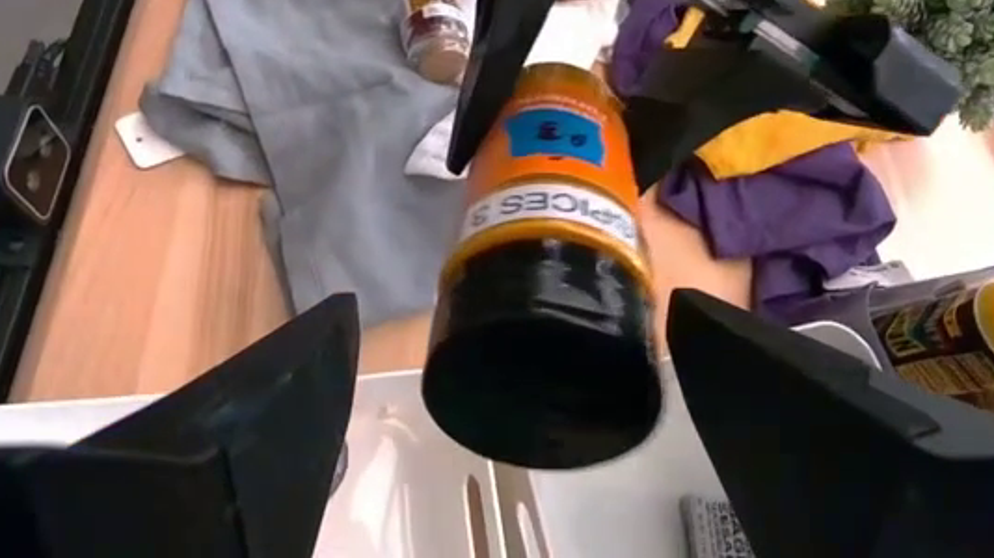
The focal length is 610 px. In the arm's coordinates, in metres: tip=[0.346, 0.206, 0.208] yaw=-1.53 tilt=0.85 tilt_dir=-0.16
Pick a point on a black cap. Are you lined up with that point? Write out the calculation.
Black cap: at (546, 361)
Spot straight below the gripper: (504, 324)
Error right in the picture: about 0.007 m
Error up in the picture: about -0.007 m
Picture right, in the arm's axes = (cos(yaw), sin(yaw)) = (cos(-1.53), sin(-1.53)) = (0.041, -0.999)
Picture up, in the arm's axes = (-sin(yaw), cos(yaw)) = (0.999, 0.041)
Move = error right * picture right + error up * picture up = 0.007 * (0.041, -0.999) + (-0.007) * (0.999, 0.041) = (-0.007, -0.007) m
New position = tip + move = (0.346, 0.206) + (-0.007, -0.007) = (0.339, 0.199) m
Length of the move = sqrt((-0.007)^2 + (-0.007)^2) = 0.010 m
Lined up (within 0.02 m)? 0.010 < 0.02, so yes
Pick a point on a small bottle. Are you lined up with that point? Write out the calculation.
Small bottle: at (436, 30)
Spot straight below the gripper: (504, 324)
Error right in the picture: about 0.020 m, ignoring height (the point only appears left of the landing spot because of the viewpoint)
Error up in the picture: about 0.234 m
Picture right, in the arm's axes = (cos(yaw), sin(yaw)) = (cos(-1.53), sin(-1.53)) = (0.041, -0.999)
Picture up, in the arm's axes = (-sin(yaw), cos(yaw)) = (0.999, 0.041)
Move = error right * picture right + error up * picture up = 0.020 * (0.041, -0.999) + 0.234 * (0.999, 0.041) = (0.235, -0.010) m
New position = tip + move = (0.346, 0.206) + (0.235, -0.010) = (0.581, 0.196) m
Length of the move = sqrt(0.235^2 + (-0.010)^2) = 0.235 m
Lined up (within 0.02 m)? 0.235 >= 0.02, so no
